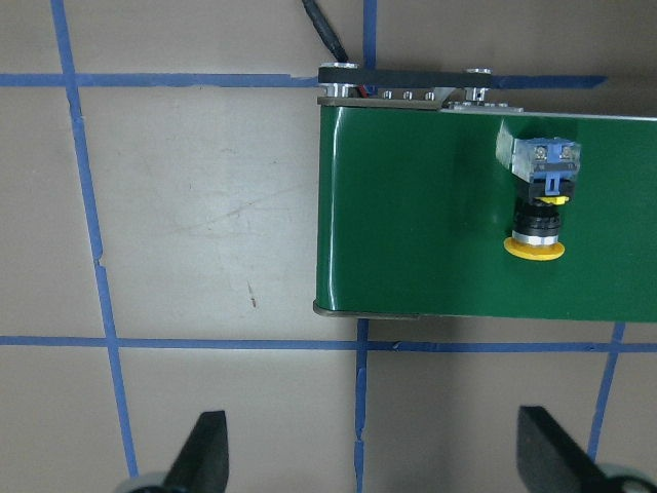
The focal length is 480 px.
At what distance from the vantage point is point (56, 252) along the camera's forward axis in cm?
42.9

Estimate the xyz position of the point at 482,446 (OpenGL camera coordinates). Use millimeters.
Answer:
(157, -205, -494)

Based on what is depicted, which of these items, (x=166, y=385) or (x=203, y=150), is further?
(x=166, y=385)

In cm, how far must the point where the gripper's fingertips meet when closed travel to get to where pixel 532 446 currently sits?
5.1

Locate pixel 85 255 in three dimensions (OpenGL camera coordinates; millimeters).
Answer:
(-222, -6, -430)

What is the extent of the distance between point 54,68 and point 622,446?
0.637 m

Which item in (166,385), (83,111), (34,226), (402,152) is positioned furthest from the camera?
(166,385)

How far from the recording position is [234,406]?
1.580ft

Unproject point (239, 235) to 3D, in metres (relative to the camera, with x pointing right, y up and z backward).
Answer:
(-0.081, 0.011, -0.422)

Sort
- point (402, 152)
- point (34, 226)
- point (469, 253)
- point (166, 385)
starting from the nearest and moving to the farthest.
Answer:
point (402, 152), point (469, 253), point (34, 226), point (166, 385)

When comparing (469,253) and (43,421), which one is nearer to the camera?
(469,253)

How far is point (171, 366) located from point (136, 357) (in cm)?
3.5

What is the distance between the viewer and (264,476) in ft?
1.676

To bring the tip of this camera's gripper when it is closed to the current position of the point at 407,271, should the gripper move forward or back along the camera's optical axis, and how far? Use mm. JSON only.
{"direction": "forward", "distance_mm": 190}

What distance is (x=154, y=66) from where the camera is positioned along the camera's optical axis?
14.82 inches

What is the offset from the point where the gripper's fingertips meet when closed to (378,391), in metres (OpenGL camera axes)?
(0.034, -0.085, -0.313)

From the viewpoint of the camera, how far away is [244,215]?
0.415 m

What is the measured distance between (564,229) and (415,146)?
0.409 feet

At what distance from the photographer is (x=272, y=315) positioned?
44.7cm

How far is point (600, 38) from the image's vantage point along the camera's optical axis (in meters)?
0.365

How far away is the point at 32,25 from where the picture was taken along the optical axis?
36.8 centimetres

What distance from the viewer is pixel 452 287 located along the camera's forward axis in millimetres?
353

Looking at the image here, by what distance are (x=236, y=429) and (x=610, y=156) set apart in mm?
416

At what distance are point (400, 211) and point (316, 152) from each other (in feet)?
0.330

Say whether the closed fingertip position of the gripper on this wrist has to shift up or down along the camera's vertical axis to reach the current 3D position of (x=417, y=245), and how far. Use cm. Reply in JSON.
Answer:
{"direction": "up", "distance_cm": 5.9}

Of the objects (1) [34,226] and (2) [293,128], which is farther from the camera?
(1) [34,226]

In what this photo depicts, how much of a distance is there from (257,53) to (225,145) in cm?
7.7
